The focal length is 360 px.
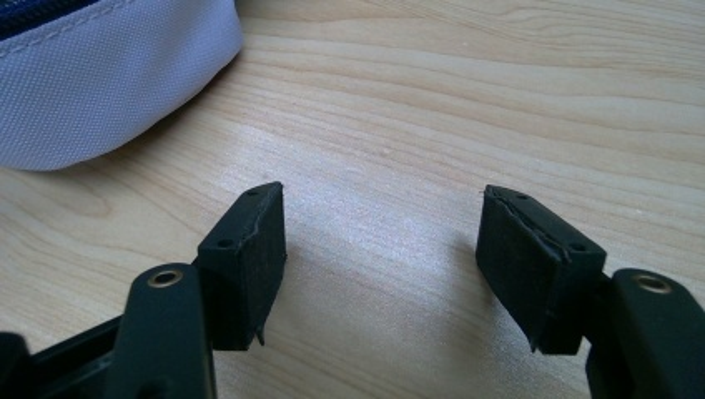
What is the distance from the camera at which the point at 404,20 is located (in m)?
0.160

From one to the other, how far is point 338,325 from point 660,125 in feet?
0.448

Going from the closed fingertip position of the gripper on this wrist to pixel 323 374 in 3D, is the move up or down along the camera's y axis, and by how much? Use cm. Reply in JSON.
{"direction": "down", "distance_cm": 3.8}

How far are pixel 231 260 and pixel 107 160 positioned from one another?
90 millimetres

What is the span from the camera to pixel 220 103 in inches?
5.35

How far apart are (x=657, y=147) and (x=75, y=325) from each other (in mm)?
193

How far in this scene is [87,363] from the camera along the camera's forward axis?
2.40 inches

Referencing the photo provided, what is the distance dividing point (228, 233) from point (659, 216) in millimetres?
129

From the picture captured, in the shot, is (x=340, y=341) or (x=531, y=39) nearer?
(x=340, y=341)

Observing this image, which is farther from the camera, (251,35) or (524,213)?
(251,35)

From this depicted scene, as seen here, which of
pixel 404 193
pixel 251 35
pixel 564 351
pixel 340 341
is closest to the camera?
pixel 564 351

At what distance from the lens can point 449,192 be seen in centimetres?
11.8

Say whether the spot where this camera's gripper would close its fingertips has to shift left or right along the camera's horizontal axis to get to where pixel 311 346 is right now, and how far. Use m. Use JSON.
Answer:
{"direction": "left", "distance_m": 0.019}

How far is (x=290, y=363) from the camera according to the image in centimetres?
9.3

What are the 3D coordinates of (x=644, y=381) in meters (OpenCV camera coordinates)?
(0.039, 0.025, 0.048)

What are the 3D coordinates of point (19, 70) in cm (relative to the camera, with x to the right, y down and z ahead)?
(-8.0, -3.1, 8.6)

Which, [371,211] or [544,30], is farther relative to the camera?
[544,30]

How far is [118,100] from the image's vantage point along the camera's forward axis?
0.106 metres

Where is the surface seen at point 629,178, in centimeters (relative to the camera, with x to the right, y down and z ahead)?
(9.3, -0.7, 12.1)

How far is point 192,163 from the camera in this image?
12.3 centimetres

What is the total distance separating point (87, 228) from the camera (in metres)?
0.111

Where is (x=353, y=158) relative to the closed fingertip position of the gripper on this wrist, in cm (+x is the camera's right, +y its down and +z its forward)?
(-0.8, -2.0, 1.1)

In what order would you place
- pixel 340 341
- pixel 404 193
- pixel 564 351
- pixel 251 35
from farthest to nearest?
pixel 251 35 → pixel 404 193 → pixel 340 341 → pixel 564 351

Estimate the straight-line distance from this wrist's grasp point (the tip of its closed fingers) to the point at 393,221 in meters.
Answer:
0.004

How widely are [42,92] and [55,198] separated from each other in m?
0.040

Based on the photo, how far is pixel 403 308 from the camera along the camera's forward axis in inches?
3.93

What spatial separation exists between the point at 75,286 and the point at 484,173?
0.129 meters
